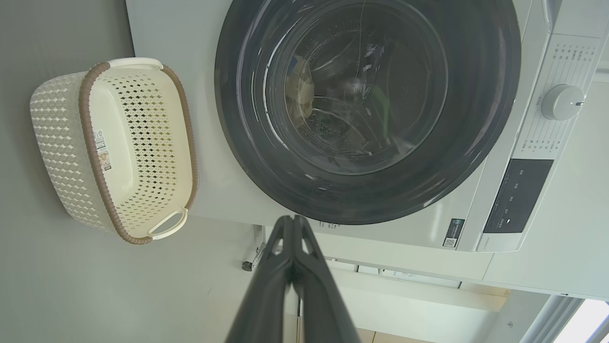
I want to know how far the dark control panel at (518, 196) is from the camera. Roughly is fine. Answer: Around 18 inches.
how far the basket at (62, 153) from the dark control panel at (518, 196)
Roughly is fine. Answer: Around 28 inches.
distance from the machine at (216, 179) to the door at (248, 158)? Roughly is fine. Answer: Around 5 inches.
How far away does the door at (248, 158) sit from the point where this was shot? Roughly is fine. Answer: Around 19 inches.
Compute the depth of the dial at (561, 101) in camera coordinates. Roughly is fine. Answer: Around 15 inches.
